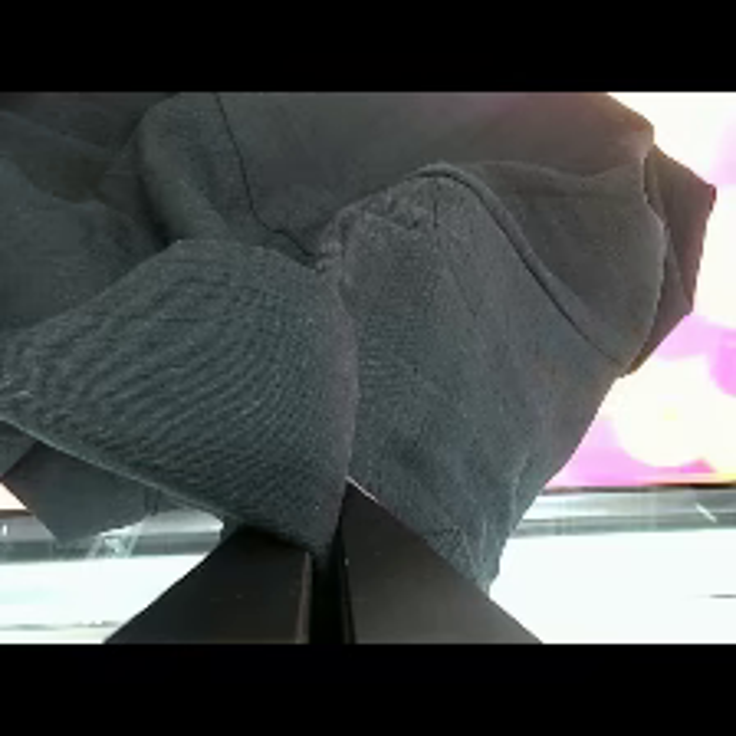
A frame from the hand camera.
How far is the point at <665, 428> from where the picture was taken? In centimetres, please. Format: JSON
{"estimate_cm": 39.0}
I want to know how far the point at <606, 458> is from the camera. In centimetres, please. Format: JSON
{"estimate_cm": 39.4}
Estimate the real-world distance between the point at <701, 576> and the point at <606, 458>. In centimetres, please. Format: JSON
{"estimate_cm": 8.9}
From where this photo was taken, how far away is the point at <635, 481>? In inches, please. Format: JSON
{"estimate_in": 15.7}
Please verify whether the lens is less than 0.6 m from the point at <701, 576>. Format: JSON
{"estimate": true}
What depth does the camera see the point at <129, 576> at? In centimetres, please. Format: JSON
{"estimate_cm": 41.7}
